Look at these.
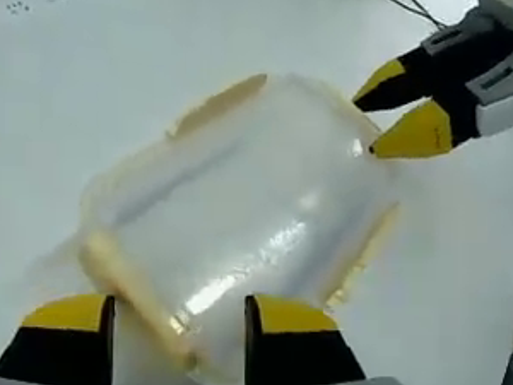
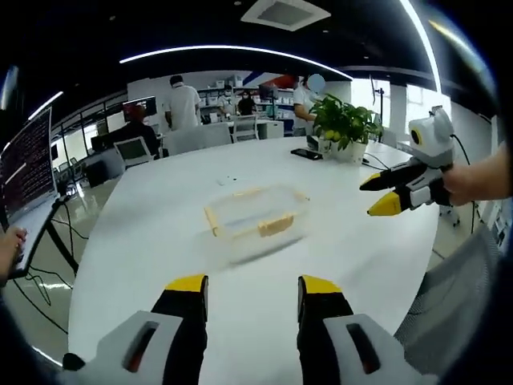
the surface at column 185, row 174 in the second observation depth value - 65.1 cm
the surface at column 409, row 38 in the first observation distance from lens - 53.5 cm
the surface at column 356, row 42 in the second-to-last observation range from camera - 44.3 cm
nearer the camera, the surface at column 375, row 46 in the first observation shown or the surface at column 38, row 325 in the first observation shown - The surface at column 38, row 325 in the first observation shown
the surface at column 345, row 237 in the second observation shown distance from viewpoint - 30.6 cm
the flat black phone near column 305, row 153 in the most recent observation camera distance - 81.1 cm
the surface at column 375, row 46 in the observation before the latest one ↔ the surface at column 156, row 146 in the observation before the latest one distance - 36.5 cm
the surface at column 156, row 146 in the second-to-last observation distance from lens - 24.1 cm
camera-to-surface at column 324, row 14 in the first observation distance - 45.4 cm
